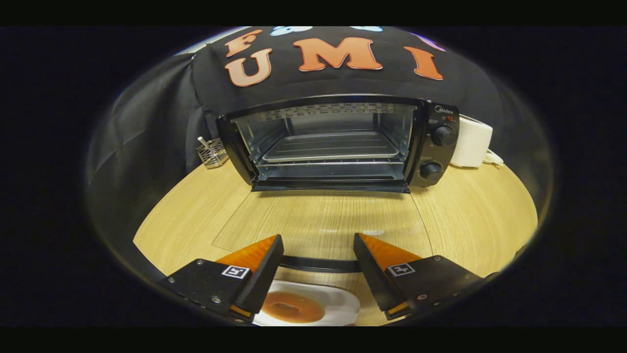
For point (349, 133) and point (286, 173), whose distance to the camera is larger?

Point (349, 133) is the farther one.

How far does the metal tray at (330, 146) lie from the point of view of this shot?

Somewhere near 293 millimetres.

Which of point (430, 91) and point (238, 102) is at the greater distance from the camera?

Point (238, 102), it's more distant.

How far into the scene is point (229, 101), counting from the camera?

Roughly 671 millimetres.

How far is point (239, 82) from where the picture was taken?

Around 581 millimetres.

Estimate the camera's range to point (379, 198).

Estimated at 246 millimetres.

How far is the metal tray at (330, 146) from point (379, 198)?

It comes to 139 millimetres.

